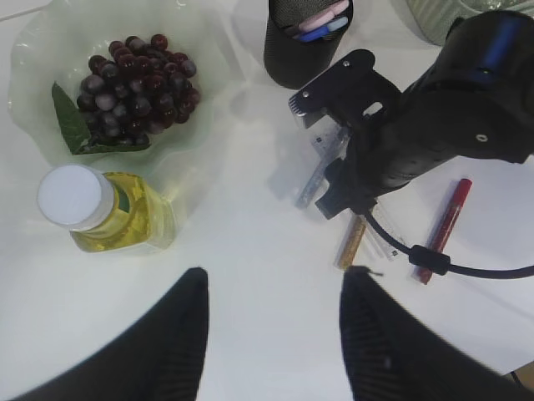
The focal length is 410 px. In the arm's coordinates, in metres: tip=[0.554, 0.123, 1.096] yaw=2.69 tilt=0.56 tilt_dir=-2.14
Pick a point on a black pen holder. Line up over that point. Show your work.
Black pen holder: pixel (294, 62)
Where the gripper would land: (247, 274)
Gap right in the image ≈ 0.042 m
Gap up in the image ≈ 0.220 m
Image right, in the arm's axes = (cos(yaw), sin(yaw)) = (cos(2.69), sin(2.69)) = (-0.900, 0.436)
Image up, in the arm's axes = (-sin(yaw), cos(yaw)) = (-0.436, -0.900)
Move = gap right × image right + gap up × image up = 0.042 × (-0.900, 0.436) + 0.220 × (-0.436, -0.900) = (-0.134, -0.180) m
Goal = tip + move = (0.554, 0.123) + (-0.134, -0.180) = (0.420, -0.057) m
Distance to move = √((-0.134)² + (-0.180)²) = 0.224 m
Lined up already (within 0.02 m)? 0.224 ≥ 0.02, so no
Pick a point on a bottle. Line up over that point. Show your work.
Bottle: pixel (110, 210)
Where the gripper would land: (247, 274)
Gap right in the image ≈ -0.095 m
Gap up in the image ≈ 0.042 m
Image right, in the arm's axes = (cos(yaw), sin(yaw)) = (cos(2.69), sin(2.69)) = (-0.900, 0.436)
Image up, in the arm's axes = (-sin(yaw), cos(yaw)) = (-0.436, -0.900)
Move = gap right × image right + gap up × image up = -0.095 × (-0.900, 0.436) + 0.042 × (-0.436, -0.900) = (0.067, -0.079) m
Goal = tip + move = (0.554, 0.123) + (0.067, -0.079) = (0.621, 0.044) m
Distance to move = √(0.067² + (-0.079)²) = 0.104 m
Lined up already (within 0.02 m)? 0.104 ≥ 0.02, so no
